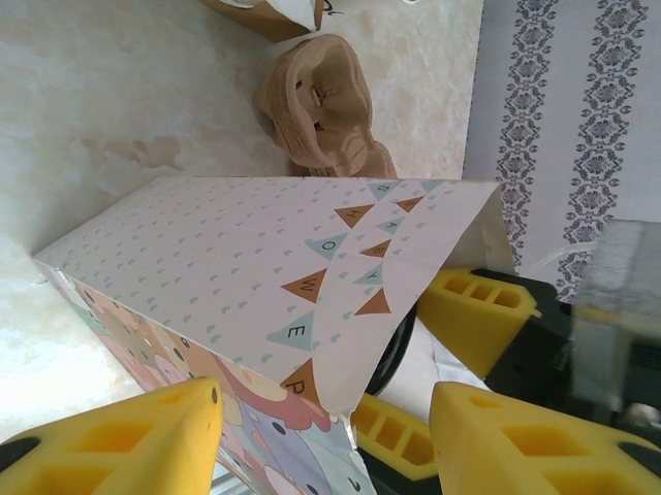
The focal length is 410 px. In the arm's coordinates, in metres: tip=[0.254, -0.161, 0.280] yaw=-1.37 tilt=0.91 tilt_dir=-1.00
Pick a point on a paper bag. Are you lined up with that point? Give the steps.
Paper bag: at (274, 288)
Where the gripper would land if lowered vertically: (13, 258)
Error right in the picture ~ 0.034 m
Error up in the picture ~ 0.010 m, ignoring height (the point only appears below the landing spot because of the viewpoint)
Picture right, in the arm's axes = (cos(yaw), sin(yaw)) = (cos(-1.37), sin(-1.37)) = (0.199, -0.980)
Picture up, in the arm's axes = (-sin(yaw), cos(yaw)) = (0.980, 0.199)
Move = error right * picture right + error up * picture up = 0.034 * (0.199, -0.980) + 0.010 * (0.980, 0.199) = (0.017, -0.031) m
New position = tip + move = (0.254, -0.161) + (0.017, -0.031) = (0.271, -0.192) m
Distance to move = sqrt(0.017**2 + (-0.031)**2) = 0.035 m
Lined up (within 0.02 m)? 0.035 >= 0.02, so no
